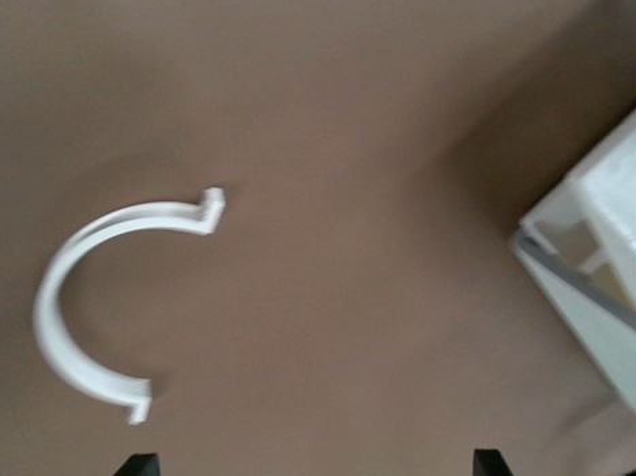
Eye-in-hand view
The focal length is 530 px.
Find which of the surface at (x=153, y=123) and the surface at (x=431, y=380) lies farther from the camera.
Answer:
surface at (x=431, y=380)
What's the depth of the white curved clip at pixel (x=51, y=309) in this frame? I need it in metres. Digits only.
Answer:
0.373
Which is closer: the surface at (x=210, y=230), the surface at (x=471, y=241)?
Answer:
surface at (x=210, y=230)
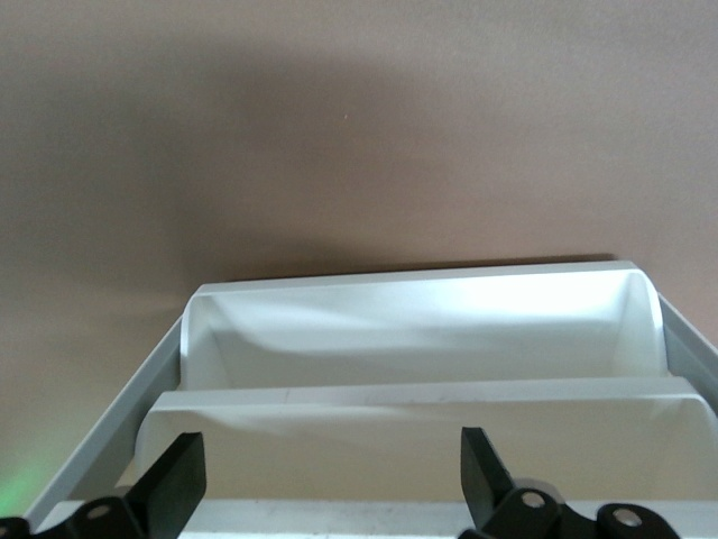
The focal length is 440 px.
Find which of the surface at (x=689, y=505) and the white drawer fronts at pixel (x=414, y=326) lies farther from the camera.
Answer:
white drawer fronts at pixel (x=414, y=326)
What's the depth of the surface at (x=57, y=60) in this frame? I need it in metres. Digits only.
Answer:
0.213
